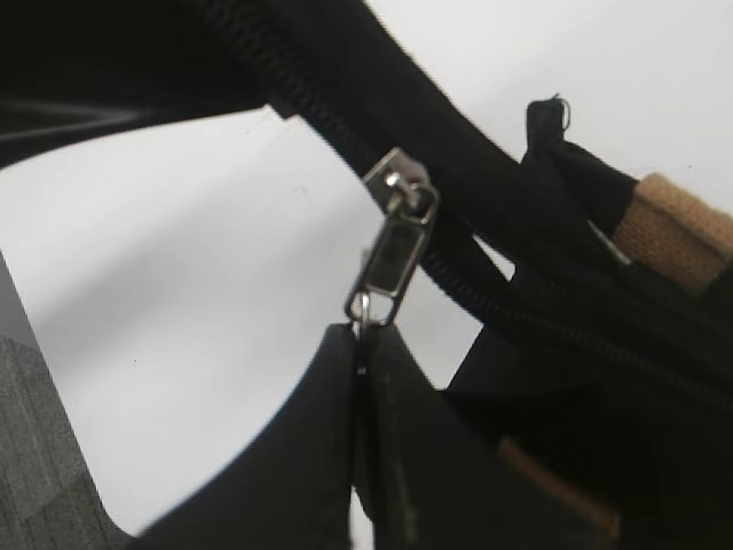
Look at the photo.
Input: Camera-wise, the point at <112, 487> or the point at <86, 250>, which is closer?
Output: point at <112, 487>
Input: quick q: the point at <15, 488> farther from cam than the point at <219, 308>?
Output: Yes.
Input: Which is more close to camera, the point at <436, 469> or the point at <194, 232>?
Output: point at <436, 469>
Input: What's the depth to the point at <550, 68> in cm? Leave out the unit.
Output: 35.7
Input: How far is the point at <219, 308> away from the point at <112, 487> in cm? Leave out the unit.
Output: 11.7
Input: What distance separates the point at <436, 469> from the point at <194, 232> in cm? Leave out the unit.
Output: 34.3
